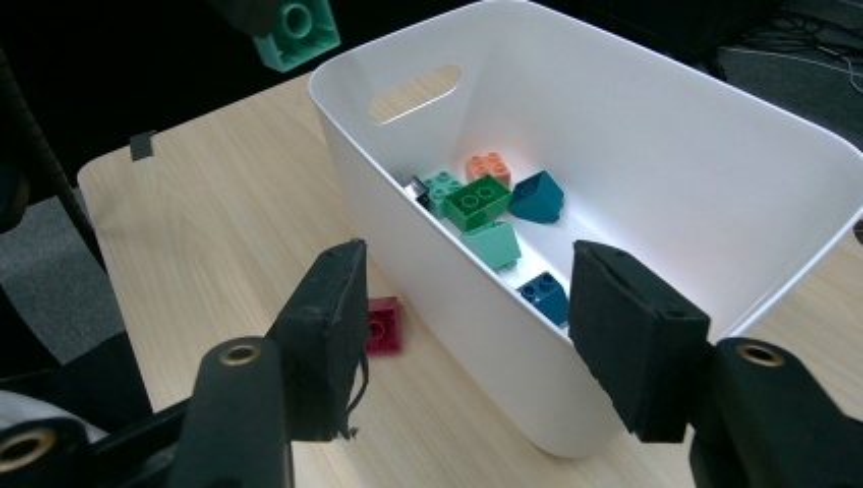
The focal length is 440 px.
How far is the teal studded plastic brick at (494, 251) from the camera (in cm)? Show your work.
Actual size ≈ 3.3 cm
Endpoints: (484, 227), (501, 268)
Size in pixels = sqrt((501 - 484)^2 + (268 - 227)^2) = 44 px
Depth = focal length * actual size / size in pixels = 440 * 3.3 / 44 = 33.0 cm
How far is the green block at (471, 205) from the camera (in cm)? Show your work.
Actual size ≈ 5.1 cm
Endpoints: (451, 216), (506, 189)
Size in pixels = sqrt((506 - 451)^2 + (216 - 189)^2) = 61 px
Depth = focal length * actual size / size in pixels = 440 * 5.1 / 61 = 36.8 cm
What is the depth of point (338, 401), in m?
0.076
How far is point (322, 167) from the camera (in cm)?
43.7
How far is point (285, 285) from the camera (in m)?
0.350
